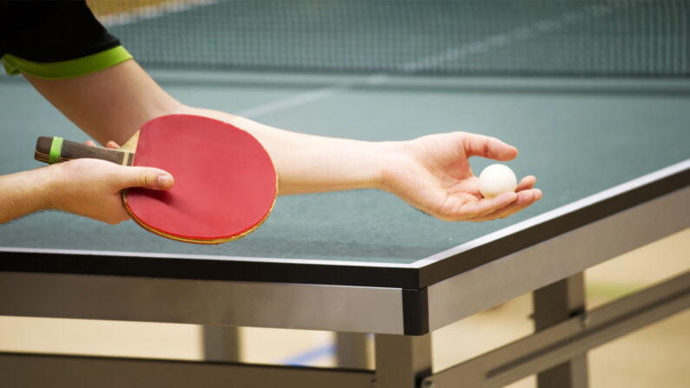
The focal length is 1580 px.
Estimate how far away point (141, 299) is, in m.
1.652
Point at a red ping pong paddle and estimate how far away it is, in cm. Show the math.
Position in the image: (198, 174)
Edge pixels: (36, 142), (274, 198)
Span in the image = sqrt((274 - 36)**2 + (198 - 142)**2) = 244 px
Real span ~ 25.4 cm
Distance = focal length * real span / span in the image = 1580 * 25.4 / 244 = 164.5 cm
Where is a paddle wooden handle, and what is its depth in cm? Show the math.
Position in the image: (77, 152)
Edge pixels: (36, 147), (134, 158)
Span in the image = sqrt((134 - 36)**2 + (158 - 147)**2) = 99 px
Real span ~ 9.9 cm
Distance = focal length * real span / span in the image = 1580 * 9.9 / 99 = 158.0 cm
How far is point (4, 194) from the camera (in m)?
1.562
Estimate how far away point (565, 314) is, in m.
2.039
